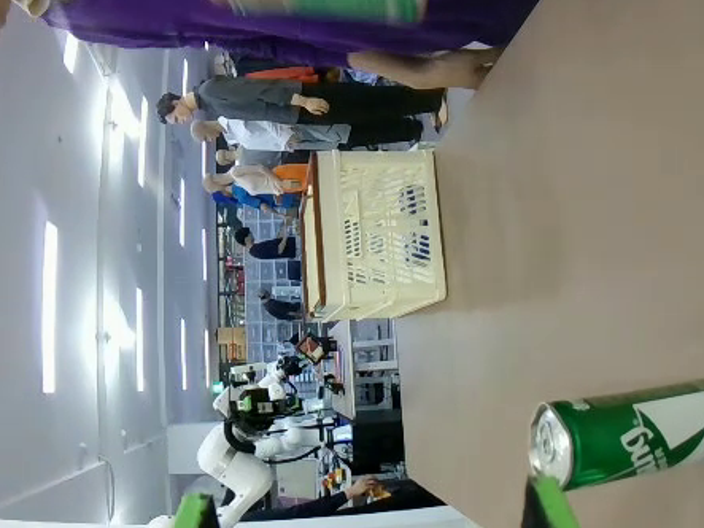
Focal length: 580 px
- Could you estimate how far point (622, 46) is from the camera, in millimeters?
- ~427 millimeters.
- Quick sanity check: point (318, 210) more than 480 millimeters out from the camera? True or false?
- True.
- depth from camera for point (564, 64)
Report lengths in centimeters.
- ~54 centimeters.
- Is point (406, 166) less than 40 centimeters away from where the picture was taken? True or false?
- False.
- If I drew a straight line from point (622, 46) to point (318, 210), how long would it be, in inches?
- ~20 inches.
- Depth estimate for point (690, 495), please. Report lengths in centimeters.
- ~35 centimeters.
